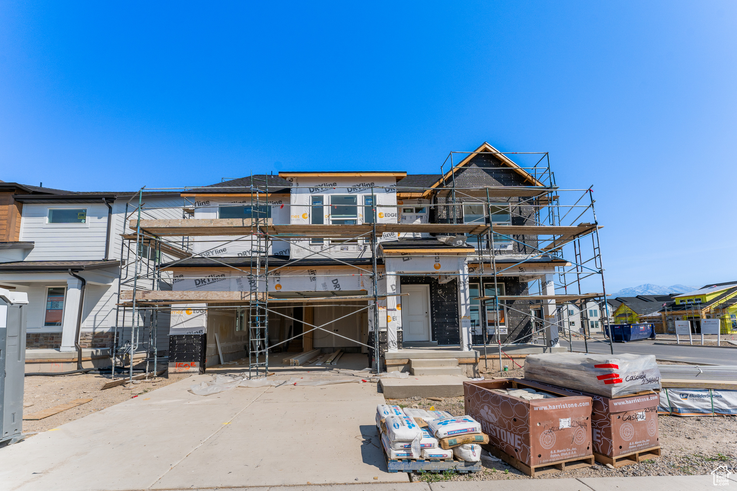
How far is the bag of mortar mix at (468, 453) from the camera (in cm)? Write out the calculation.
Edges: (452, 449), (481, 449)
Actual span ≈ 34.2 cm
Span in the image = 481 - 452 = 29 px
Focal length ≈ 370 px
Distance from the camera = focal length × actual span / span in the image = 370 × 34.2 / 29 = 436.3 cm
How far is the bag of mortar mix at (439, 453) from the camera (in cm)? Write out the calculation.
Edges: (421, 453), (452, 453)
Actual span ≈ 37.0 cm
Span in the image = 452 - 421 = 31 px
Distance from the camera = focal length × actual span / span in the image = 370 × 37.0 / 31 = 441.6 cm
